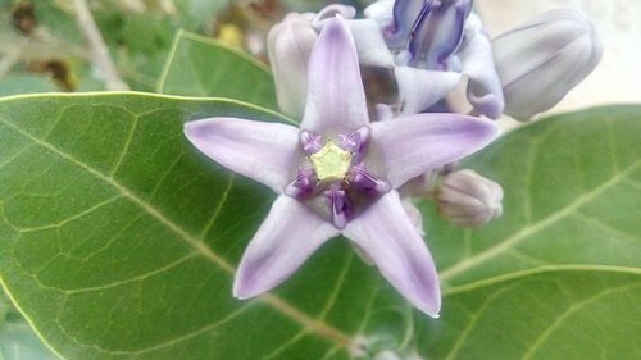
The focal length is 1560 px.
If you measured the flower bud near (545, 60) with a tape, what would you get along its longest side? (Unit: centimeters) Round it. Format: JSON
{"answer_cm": 2}

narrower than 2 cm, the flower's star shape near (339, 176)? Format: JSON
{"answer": false}

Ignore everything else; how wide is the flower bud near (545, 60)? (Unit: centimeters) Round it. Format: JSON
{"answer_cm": 1}

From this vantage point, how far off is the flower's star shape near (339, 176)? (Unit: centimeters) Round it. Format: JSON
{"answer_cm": 20}

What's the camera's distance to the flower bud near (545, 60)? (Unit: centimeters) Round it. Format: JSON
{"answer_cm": 22}

